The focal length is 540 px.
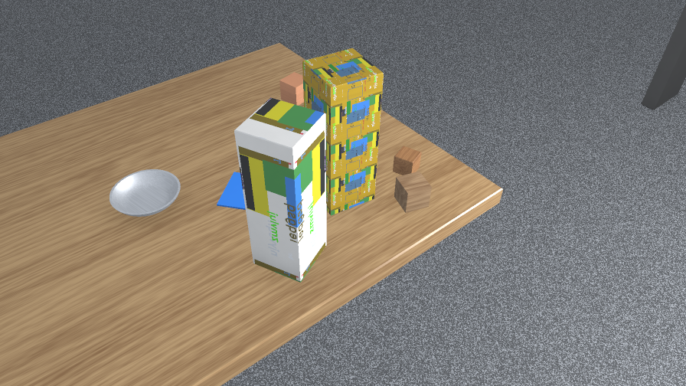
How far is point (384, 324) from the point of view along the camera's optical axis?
4.293 feet

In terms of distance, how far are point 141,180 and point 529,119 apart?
1567 mm

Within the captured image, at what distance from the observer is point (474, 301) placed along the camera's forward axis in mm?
1363

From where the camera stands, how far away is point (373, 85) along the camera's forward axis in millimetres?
622

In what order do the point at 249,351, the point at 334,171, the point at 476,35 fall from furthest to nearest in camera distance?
the point at 476,35 → the point at 334,171 → the point at 249,351

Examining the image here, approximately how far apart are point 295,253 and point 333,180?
4.74 inches

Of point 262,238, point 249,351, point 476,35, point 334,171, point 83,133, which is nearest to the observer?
point 249,351

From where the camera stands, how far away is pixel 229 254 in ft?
2.198

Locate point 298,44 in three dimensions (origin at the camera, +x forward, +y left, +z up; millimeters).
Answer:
(2379, 196, 650)

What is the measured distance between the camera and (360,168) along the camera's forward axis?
2.287 feet

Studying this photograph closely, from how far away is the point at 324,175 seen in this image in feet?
1.972

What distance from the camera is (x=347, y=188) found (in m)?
0.707

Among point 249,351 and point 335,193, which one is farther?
point 335,193

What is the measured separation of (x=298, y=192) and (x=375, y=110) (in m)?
0.162

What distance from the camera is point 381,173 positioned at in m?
0.791

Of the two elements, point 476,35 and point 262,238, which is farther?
point 476,35

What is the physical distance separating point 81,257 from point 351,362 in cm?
72.9

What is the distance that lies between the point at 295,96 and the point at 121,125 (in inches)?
11.19

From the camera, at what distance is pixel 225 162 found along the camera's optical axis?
0.804 metres

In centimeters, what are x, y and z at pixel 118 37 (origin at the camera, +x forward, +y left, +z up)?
(240.3, 99.6, 68.7)

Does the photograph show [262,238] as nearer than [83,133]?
Yes

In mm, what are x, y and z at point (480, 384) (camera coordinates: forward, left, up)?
(1196, -303, -421)
